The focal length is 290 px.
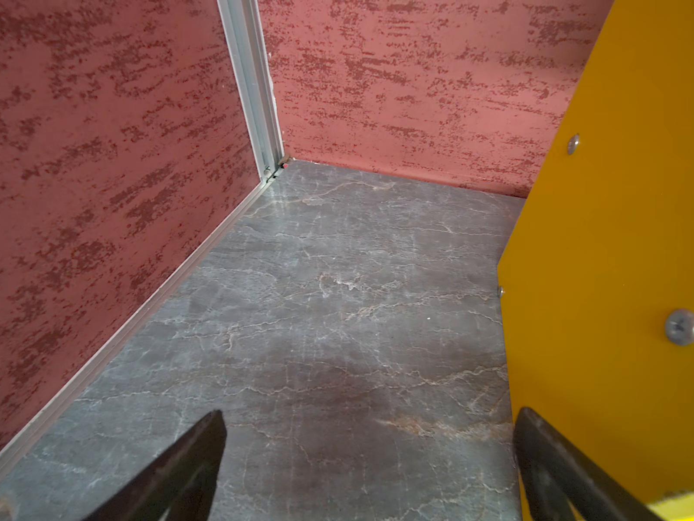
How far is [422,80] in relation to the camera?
0.36 meters

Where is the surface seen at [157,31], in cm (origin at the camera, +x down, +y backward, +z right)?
(-20.4, -29.3, -17.9)

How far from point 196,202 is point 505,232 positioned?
37.8cm

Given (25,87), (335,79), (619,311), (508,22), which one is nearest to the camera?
(619,311)

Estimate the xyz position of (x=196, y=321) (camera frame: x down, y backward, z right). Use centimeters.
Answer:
(4.8, -26.2, -12.7)

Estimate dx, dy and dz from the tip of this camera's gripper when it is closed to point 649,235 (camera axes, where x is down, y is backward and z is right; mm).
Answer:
(-58, -4, 104)

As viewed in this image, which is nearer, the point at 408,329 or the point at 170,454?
the point at 170,454

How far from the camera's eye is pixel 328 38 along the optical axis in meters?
0.36

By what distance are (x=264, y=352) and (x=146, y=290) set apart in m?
0.19

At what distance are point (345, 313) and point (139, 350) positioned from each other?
0.537 ft

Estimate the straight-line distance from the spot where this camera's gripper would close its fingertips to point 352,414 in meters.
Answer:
0.12

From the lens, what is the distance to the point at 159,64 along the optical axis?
30.2 cm

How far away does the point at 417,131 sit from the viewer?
399 millimetres

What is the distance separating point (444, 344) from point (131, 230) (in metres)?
0.32

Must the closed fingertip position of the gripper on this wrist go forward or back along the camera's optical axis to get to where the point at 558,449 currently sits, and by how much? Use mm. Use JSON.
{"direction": "back", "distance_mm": 25}

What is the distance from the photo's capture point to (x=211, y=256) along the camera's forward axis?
1.039ft

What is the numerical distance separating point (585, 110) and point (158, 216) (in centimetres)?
39.0

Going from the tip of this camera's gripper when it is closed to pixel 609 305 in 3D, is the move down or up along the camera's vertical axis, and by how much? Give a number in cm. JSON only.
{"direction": "up", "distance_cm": 3.2}

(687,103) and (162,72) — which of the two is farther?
(162,72)

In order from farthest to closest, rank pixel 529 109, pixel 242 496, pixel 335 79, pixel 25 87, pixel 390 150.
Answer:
pixel 390 150, pixel 335 79, pixel 529 109, pixel 25 87, pixel 242 496

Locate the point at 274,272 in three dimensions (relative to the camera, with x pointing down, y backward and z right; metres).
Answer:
(0.012, -0.298, -0.070)

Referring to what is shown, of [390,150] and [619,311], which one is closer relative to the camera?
[619,311]

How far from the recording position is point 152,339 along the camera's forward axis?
25.2cm

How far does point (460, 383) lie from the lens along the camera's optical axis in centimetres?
21.5

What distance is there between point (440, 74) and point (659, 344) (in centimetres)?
34.9

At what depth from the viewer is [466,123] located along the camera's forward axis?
1.219 ft

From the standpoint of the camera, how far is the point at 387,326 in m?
0.25
